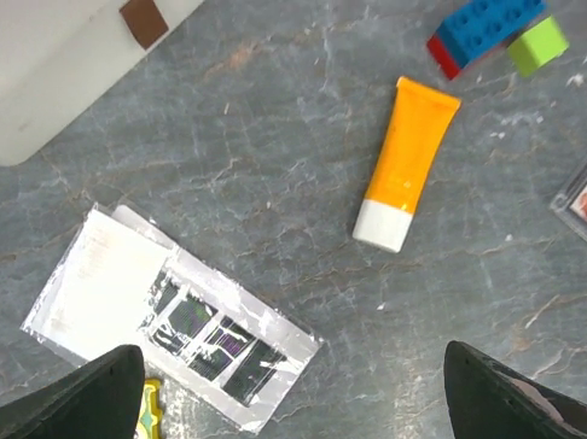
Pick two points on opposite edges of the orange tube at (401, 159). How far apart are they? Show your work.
Physical size ~ 11.8 cm
Endpoints: (369, 243), (430, 88)
Apparent size = sqrt((430 - 369)**2 + (243 - 88)**2) = 167 px
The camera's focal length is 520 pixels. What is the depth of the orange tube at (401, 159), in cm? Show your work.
Distance = focal length * physical size / apparent size = 520 * 11.8 / 167 = 36.7 cm
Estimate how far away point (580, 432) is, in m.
0.08
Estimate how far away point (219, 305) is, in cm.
35.8
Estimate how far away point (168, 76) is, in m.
0.36
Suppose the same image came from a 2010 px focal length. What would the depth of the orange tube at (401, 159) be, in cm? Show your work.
Distance = focal length * physical size / apparent size = 2010 * 11.8 / 167 = 142.0 cm
